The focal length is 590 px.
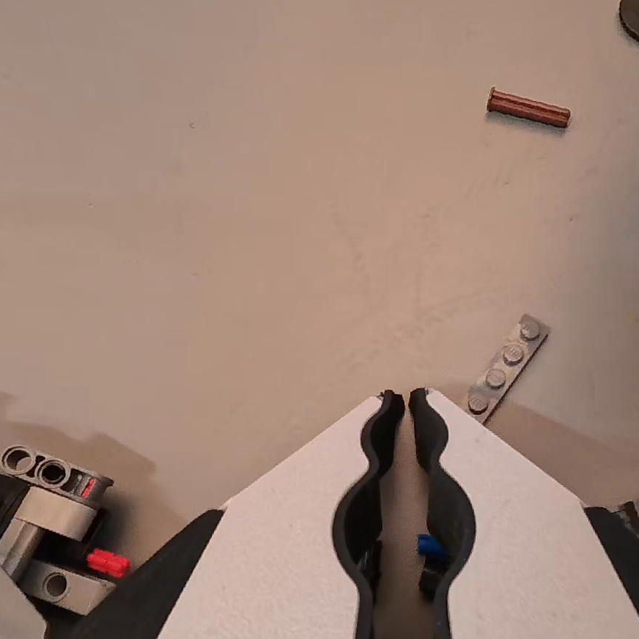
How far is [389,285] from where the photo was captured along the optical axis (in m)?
0.17

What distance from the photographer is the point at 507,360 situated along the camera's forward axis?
149 millimetres

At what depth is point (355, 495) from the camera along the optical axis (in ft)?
0.31

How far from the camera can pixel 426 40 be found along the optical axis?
202 mm

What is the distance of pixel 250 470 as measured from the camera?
152mm

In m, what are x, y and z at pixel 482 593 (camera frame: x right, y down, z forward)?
(0.022, 0.037, 0.071)

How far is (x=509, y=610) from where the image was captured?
0.222ft

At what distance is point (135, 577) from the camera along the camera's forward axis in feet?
0.27

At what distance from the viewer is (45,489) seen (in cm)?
14.1

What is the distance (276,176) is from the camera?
7.49 inches
